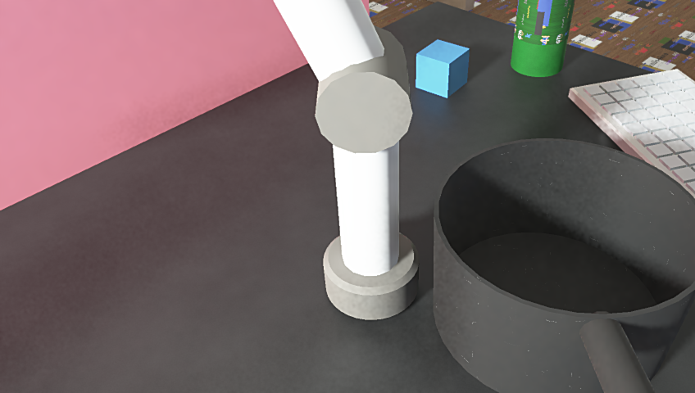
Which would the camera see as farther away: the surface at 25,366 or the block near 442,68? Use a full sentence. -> Comparing how far the surface at 25,366 and the block near 442,68 are from the camera, the farther is the block near 442,68.
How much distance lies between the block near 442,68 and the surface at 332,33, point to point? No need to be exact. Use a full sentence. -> The segment joining the block near 442,68 and the surface at 332,33 has a length of 37 cm.
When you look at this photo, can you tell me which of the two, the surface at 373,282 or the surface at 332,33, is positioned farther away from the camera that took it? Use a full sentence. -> Checking the surface at 373,282 against the surface at 332,33, the farther from the camera turns out to be the surface at 373,282.
